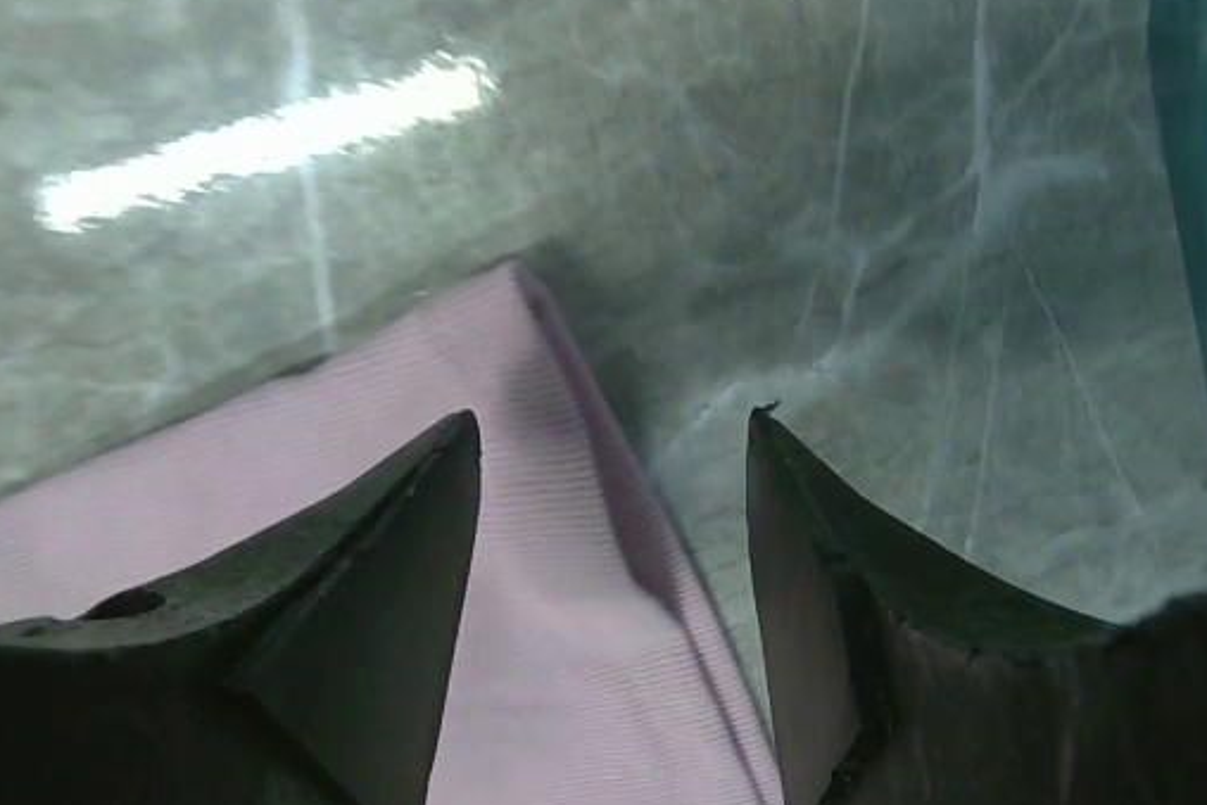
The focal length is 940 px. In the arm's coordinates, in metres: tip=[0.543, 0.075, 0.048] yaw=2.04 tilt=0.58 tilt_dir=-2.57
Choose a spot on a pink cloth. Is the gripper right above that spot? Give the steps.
Pink cloth: pixel (604, 753)
Spot straight below the gripper: (624, 376)
Error right in the image ≈ -0.006 m
Error up in the image ≈ -0.090 m
Image right, in the arm's axes = (cos(yaw), sin(yaw)) = (cos(2.04), sin(2.04)) = (-0.452, 0.892)
Image up, in the arm's axes = (-sin(yaw), cos(yaw)) = (-0.892, -0.452)
Move = error right × image right + error up × image up = -0.006 × (-0.452, 0.892) + (-0.090) × (-0.892, -0.452) = (0.083, 0.035) m
Target = tip + move = (0.543, 0.075) + (0.083, 0.035) = (0.626, 0.110) m
Length of the move = √(0.083² + 0.035²) = 0.090 m
Lined up (within 0.02 m)? 0.090 ≥ 0.02, so no
